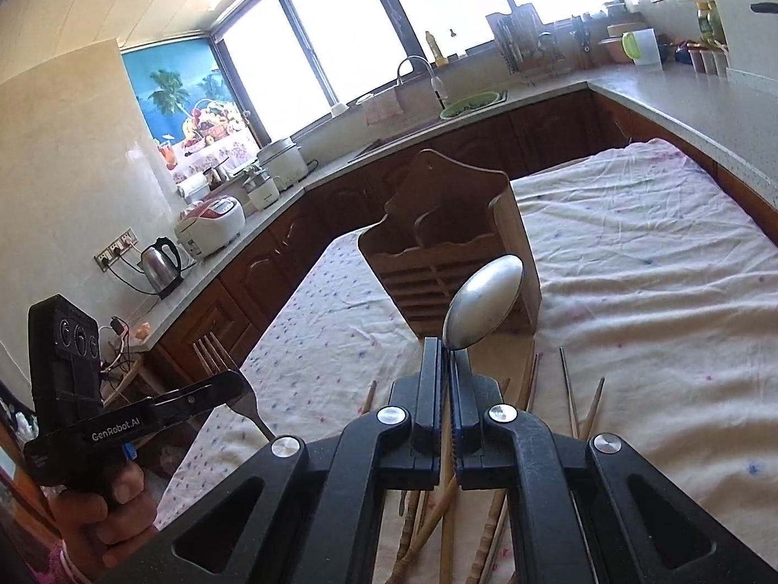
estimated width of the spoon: 0.7 in
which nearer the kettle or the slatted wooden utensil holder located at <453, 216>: the slatted wooden utensil holder
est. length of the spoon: 1.6 in
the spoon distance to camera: 4.4 in
